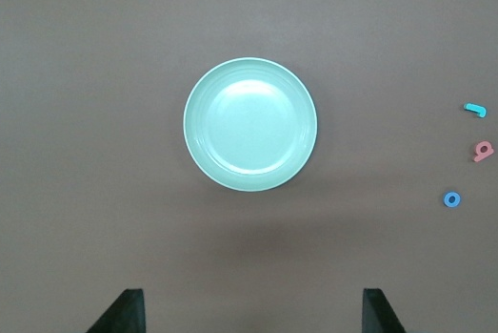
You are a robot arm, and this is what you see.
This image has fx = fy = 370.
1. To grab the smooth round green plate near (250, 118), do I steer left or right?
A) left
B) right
A
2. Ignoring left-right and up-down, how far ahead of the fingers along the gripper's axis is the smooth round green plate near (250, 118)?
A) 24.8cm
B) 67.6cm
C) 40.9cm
C
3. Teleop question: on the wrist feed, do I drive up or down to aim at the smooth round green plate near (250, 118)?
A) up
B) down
A
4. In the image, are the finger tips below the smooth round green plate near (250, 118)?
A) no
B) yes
B
